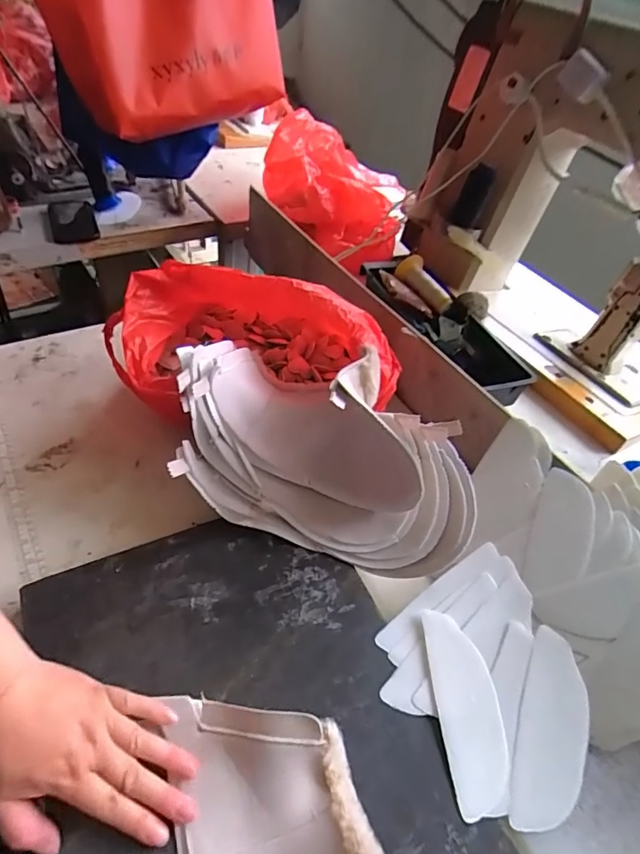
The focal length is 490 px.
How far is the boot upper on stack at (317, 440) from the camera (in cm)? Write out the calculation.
Opposite edges: (223, 361), (416, 504)
Real size ≈ 26.2 cm
Size in pixels = √((416 - 223)² + (504 - 361)²) = 240 px
Depth = focal length × real size / size in pixels = 490 × 26.2 / 240 = 53.5 cm
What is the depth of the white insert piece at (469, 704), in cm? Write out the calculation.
Opposite edges: (443, 613), (488, 815)
Real size ≈ 17.7 cm
Size in pixels = √((488 - 443)² + (815 - 613)²) = 207 px
Depth = focal length × real size / size in pixels = 490 × 17.7 / 207 = 41.9 cm
